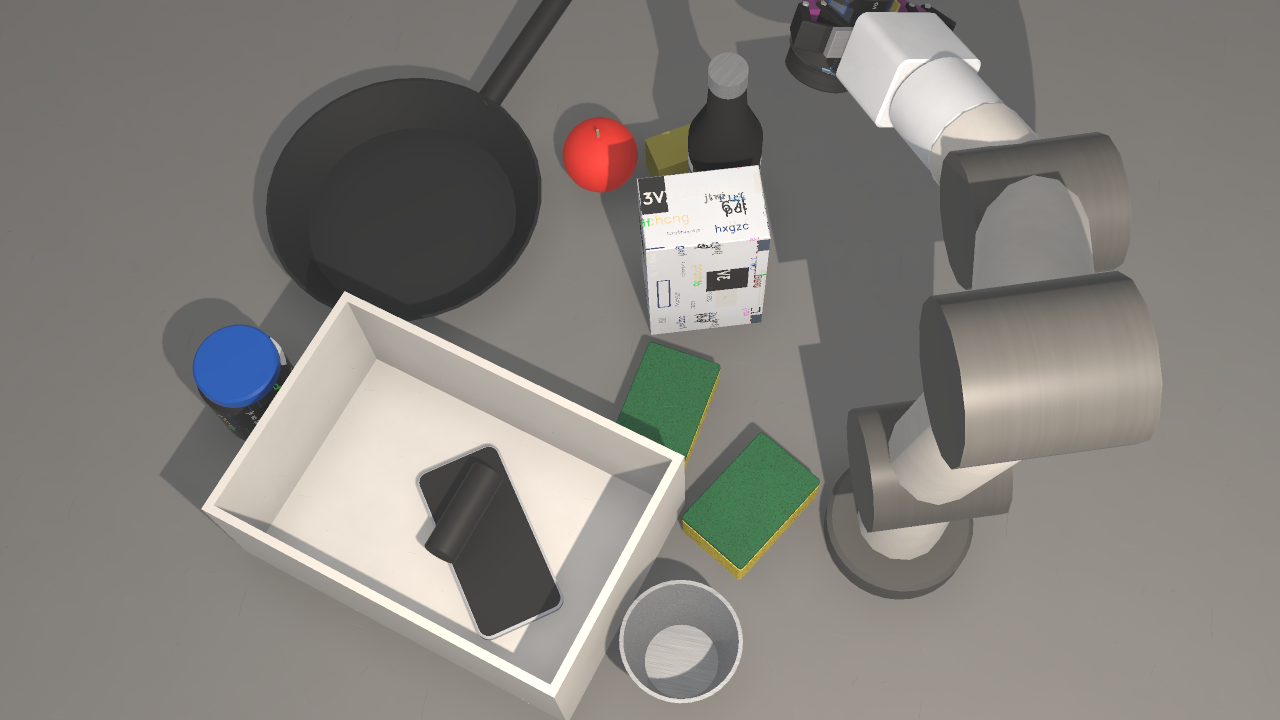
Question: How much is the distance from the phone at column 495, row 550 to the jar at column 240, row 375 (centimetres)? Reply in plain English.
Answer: Somewhere around 24.5 cm.

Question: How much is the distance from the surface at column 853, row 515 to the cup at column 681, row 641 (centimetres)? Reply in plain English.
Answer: Somewhere around 16.8 cm.

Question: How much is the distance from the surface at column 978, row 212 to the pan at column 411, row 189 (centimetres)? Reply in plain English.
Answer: Somewhere around 59.9 cm.

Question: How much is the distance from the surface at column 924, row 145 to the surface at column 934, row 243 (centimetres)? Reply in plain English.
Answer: Somewhere around 32.6 cm.

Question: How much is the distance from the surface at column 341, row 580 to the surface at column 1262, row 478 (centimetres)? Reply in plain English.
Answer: Somewhere around 73.8 cm.

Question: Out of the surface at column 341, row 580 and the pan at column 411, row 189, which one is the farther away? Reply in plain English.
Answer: The pan at column 411, row 189 sits farther back.

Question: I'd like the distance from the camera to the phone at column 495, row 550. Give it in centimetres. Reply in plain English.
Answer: It's roughly 117.4 cm from the lens.

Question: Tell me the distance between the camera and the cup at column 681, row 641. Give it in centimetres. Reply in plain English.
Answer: About 114.8 cm from the camera.

